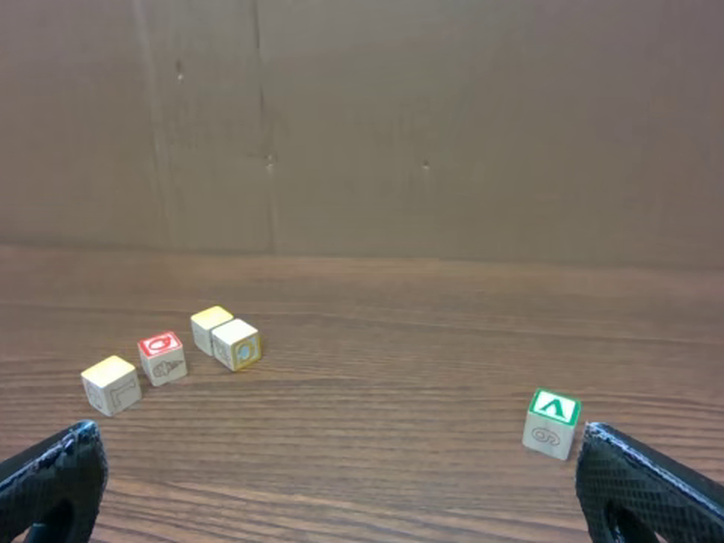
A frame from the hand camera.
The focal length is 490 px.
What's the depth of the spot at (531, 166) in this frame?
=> 570 mm
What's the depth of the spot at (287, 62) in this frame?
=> 551 mm
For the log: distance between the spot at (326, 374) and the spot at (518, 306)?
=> 224 mm
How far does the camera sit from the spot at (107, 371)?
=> 368 mm
